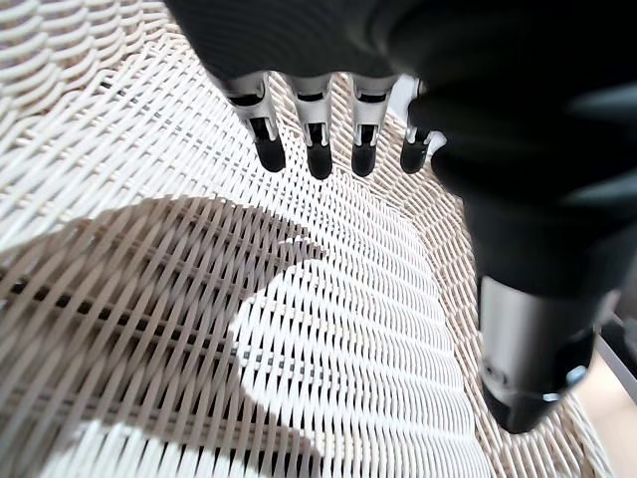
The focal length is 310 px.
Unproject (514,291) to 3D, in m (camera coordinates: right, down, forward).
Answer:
(0.036, 0.007, 0.060)

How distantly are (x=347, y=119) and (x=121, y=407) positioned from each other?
25.4 cm

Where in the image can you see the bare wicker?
[300, 329]

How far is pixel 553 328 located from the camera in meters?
0.060

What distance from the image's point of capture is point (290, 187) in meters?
0.225

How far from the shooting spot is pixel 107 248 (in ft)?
0.397

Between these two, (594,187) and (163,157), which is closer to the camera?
(594,187)

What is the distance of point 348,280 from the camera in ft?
0.701

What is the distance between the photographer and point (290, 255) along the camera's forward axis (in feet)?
0.617

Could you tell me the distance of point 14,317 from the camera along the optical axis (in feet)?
0.305

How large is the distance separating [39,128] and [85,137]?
16 millimetres

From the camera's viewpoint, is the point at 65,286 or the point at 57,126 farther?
the point at 57,126

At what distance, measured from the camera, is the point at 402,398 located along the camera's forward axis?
0.186 metres

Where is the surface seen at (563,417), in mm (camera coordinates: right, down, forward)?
(154, 104, 202)

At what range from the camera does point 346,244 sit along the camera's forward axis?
0.236m

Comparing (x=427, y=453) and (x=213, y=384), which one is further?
(x=427, y=453)

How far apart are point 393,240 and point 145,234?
0.213m

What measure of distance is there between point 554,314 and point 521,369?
18 millimetres
